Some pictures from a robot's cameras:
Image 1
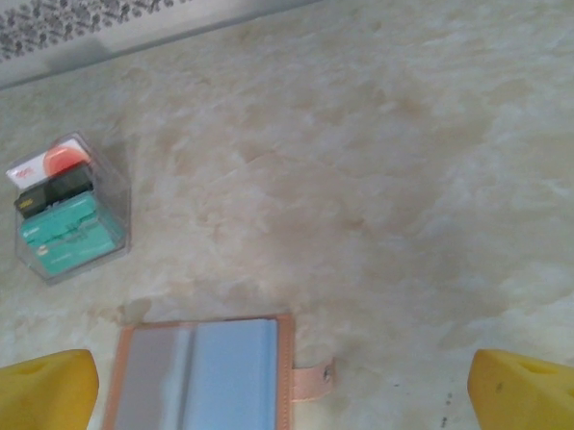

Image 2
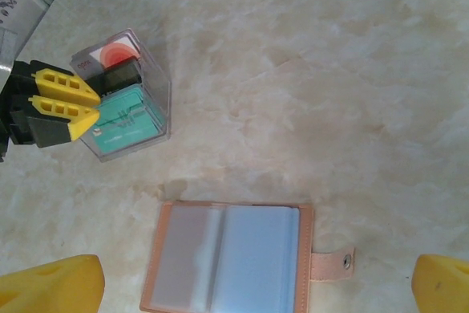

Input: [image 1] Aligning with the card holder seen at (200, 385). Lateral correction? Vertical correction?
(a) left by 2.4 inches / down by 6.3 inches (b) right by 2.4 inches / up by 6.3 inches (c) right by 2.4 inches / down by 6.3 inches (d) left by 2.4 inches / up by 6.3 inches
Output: (a) left by 2.4 inches / down by 6.3 inches
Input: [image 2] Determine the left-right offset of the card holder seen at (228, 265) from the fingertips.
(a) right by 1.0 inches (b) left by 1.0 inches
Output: (b) left by 1.0 inches
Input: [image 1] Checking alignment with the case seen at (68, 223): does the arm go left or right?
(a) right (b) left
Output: (b) left
